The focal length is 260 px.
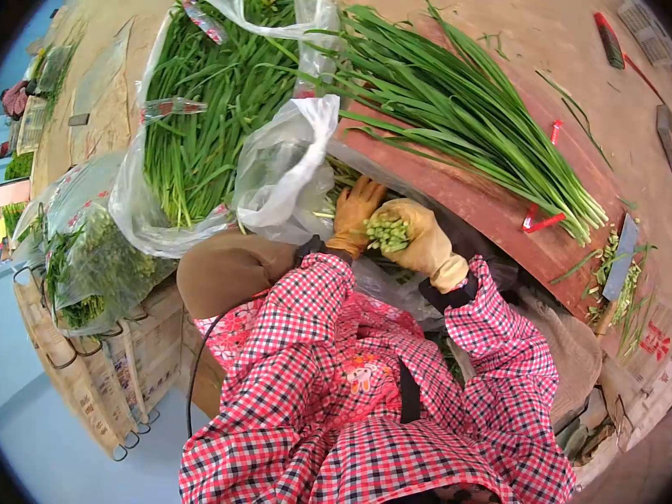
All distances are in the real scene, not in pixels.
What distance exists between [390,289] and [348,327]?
0.16m

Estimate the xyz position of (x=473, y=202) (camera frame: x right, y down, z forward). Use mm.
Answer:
(194, -71, 323)

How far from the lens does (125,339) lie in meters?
0.56

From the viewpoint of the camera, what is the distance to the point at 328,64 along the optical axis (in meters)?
0.34

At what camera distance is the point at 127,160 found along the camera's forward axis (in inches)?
13.74

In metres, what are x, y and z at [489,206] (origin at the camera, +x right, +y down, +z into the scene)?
(0.218, -0.066, 0.318)

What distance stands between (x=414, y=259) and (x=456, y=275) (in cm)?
6.6

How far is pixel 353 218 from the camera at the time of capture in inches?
19.91

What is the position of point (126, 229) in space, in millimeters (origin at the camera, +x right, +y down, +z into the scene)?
(-426, -49, 395)

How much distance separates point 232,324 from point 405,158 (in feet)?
1.06

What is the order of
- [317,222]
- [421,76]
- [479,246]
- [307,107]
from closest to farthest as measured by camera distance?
[307,107], [421,76], [479,246], [317,222]

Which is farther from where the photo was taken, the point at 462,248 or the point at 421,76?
the point at 462,248

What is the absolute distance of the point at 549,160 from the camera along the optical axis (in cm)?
23.7

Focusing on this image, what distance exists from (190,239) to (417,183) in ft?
1.41

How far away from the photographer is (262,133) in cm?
25.9

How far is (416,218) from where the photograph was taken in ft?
1.06

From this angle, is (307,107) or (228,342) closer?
(307,107)

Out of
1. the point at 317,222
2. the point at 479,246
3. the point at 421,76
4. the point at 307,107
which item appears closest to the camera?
the point at 307,107

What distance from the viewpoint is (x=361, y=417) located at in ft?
1.05

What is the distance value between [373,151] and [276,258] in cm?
22.5

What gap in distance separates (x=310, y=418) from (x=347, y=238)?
0.32 m

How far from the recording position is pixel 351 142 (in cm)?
33.2

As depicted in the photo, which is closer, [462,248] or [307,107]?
[307,107]
